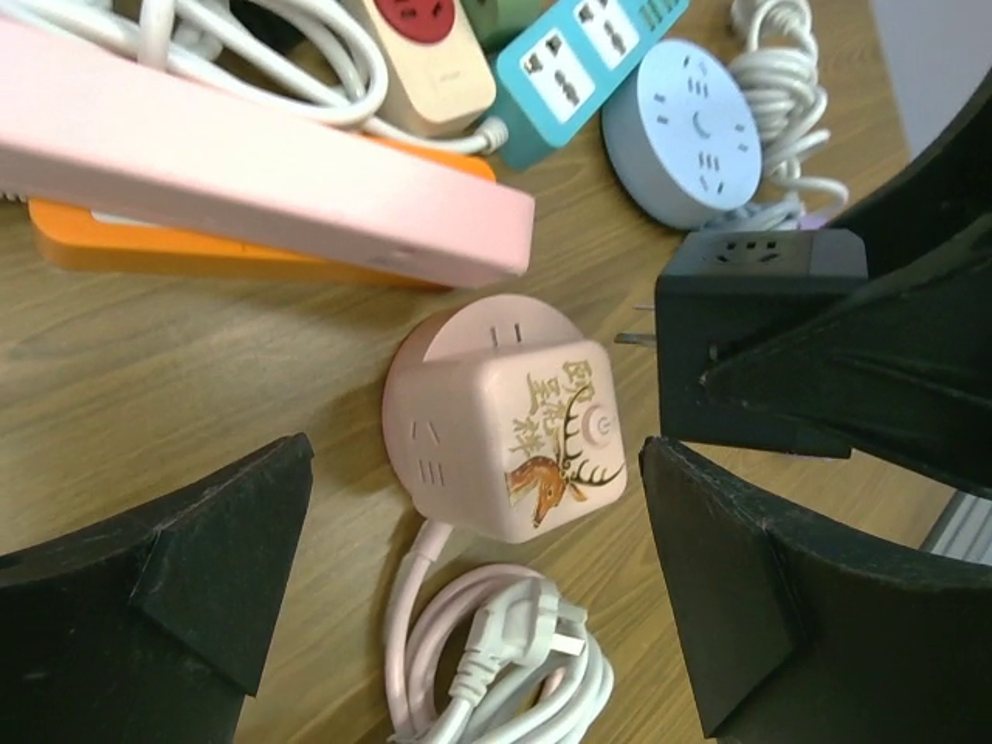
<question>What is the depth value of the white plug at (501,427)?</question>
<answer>About 17.4cm.</answer>
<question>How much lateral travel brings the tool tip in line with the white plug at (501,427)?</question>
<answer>0.6cm right.</answer>
